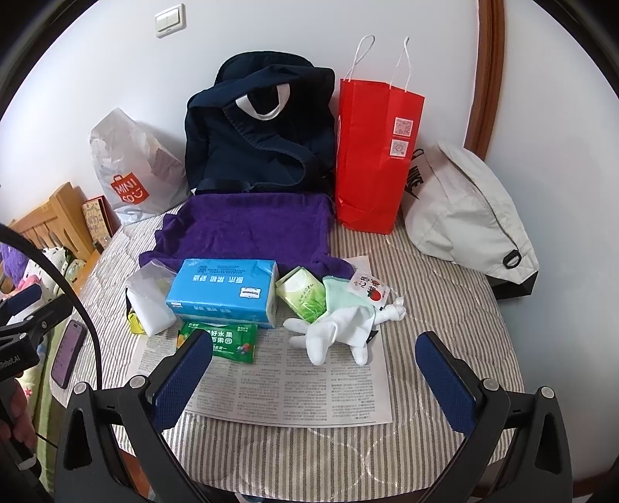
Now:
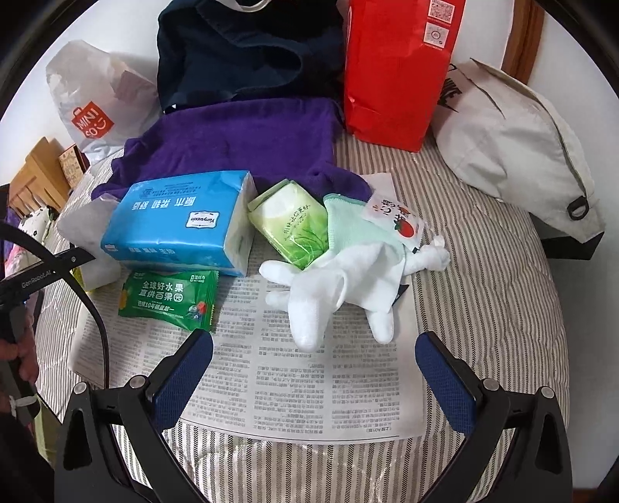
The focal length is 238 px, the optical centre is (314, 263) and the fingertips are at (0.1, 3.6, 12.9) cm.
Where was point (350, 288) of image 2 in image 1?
[339, 333]
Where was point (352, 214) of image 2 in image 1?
[341, 288]
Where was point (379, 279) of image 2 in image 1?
[357, 327]
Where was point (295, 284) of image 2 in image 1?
[309, 330]
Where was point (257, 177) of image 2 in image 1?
[279, 264]
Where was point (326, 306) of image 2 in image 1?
[326, 343]
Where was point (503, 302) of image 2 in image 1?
[450, 337]
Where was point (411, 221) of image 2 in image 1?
[379, 290]
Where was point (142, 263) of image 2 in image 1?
[198, 317]
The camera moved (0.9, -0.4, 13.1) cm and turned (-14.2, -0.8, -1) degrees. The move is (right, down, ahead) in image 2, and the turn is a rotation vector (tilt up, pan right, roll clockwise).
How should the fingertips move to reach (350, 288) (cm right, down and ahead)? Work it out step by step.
Same point in image 1: (339, 333)
Lens distortion: too large to triangulate
Depth: about 15.6 cm
Right of the camera = (x - centre x) * depth / focal length = (350 - 314) * 15.6 / 238 = 2.4 cm
Down from the camera = (y - centre y) * depth / focal length = (288 - 263) * 15.6 / 238 = 1.6 cm
Offset = (right, down, depth) - fingertips = (2.4, 1.6, 15.6) - (0.1, 3.6, 12.9) = (2.3, -2.0, 2.7) cm
If I closed now, would that point be between the fingertips? no
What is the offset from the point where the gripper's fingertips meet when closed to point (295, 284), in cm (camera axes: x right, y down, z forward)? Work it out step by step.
Same point in image 1: (309, 330)
Lens distortion: small
Without the rotation = (309, 330) rotated by (14.2, 0.8, 1) degrees = (312, 269)
Parallax in x = 312 - 295 = 17 px
Pixels from centre = 312 - 314 = -2 px
Depth = (focal length * move right - pixels from centre * move ahead) / parallax = (238 * 0.9 - (-2) * 13.1) / 17 = (214.2 - (-26.2)) / 17 = 240.4 / 17 = 14.1 cm
Right of the camera = (x - centre x) * depth / focal length = (295 - 314) * 14.1 / 238 = -1.1 cm
Down from the camera = (y - centre y) * depth / focal length = (284 - 263) * 14.1 / 238 = 1.2 cm
Offset = (right, down, depth) - fingertips = (-1.1, 1.2, 14.1) - (0.1, 3.6, 12.9) = (-1.2, -2.4, 1.2) cm
If I closed now, would that point be between the fingertips? no
